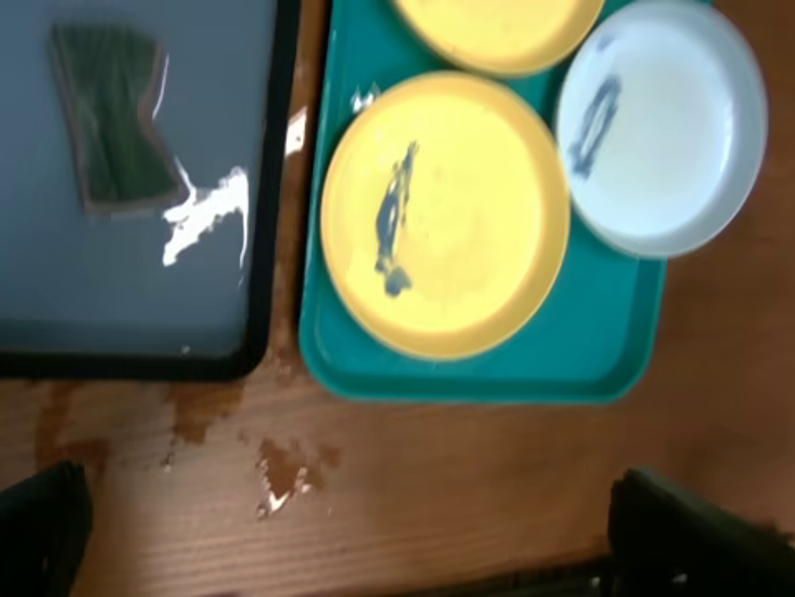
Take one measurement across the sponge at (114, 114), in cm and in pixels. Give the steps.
True span ≈ 4.8 cm
Edge pixels: (66, 122), (158, 108)
Apparent span = √((158 − 66)² + (122 − 108)²) = 93 px
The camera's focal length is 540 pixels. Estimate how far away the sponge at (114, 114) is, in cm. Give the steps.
Depth = focal length × true span ÷ apparent span = 540 × 4.8 ÷ 93 = 27.9 cm
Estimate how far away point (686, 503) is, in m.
0.077
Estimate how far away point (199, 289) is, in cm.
32.2
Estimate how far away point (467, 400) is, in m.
0.393
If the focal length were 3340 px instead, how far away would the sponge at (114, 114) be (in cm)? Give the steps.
Depth = focal length × true span ÷ apparent span = 3340 × 4.8 ÷ 93 = 172.4 cm
